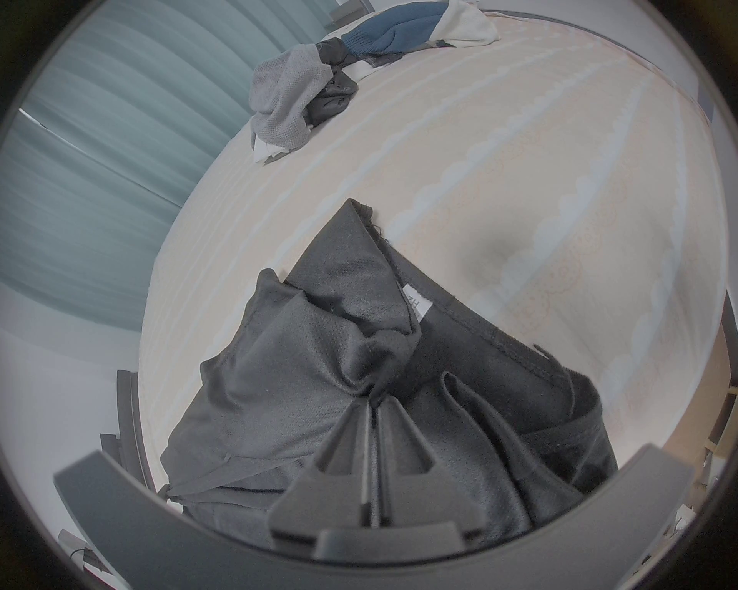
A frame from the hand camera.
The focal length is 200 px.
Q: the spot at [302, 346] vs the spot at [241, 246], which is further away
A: The spot at [241, 246] is further away.
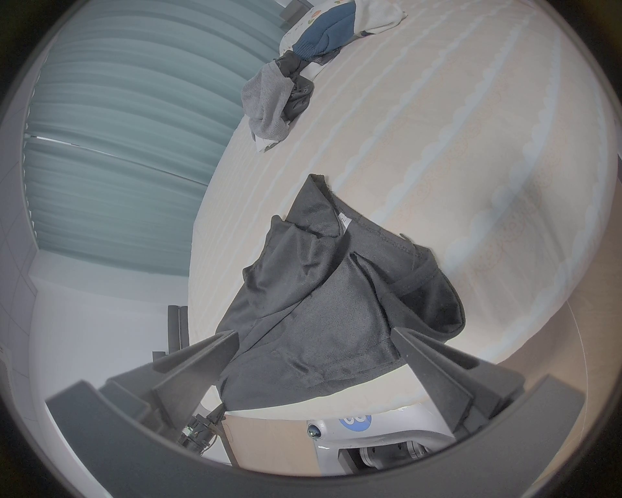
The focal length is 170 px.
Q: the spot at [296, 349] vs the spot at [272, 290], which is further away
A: The spot at [272, 290] is further away.
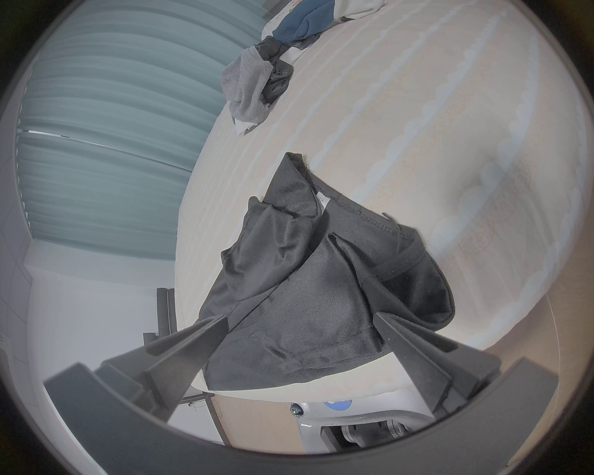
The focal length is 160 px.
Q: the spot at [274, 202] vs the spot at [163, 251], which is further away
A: The spot at [163, 251] is further away.
